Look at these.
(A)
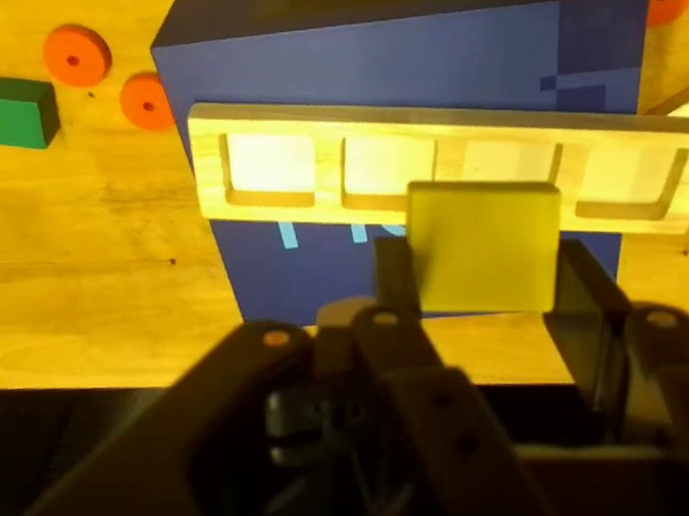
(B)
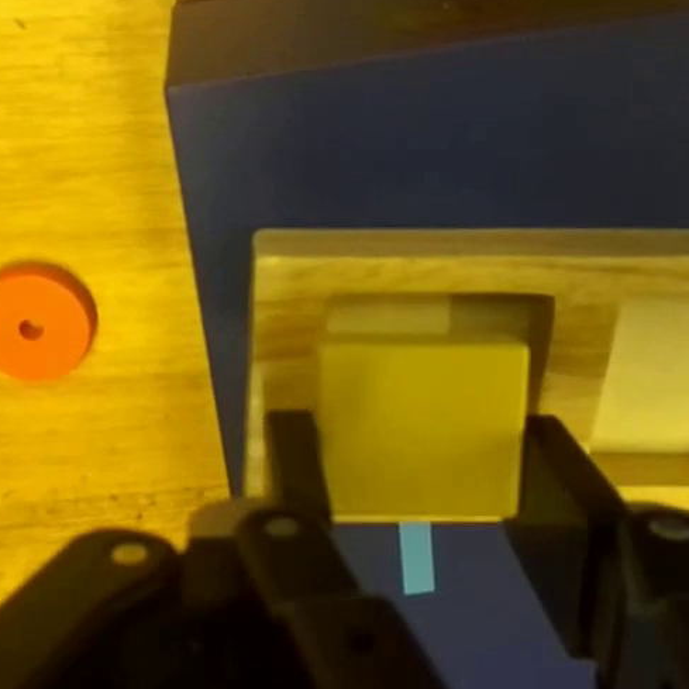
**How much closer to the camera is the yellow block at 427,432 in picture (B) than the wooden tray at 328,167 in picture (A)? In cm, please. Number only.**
15.2

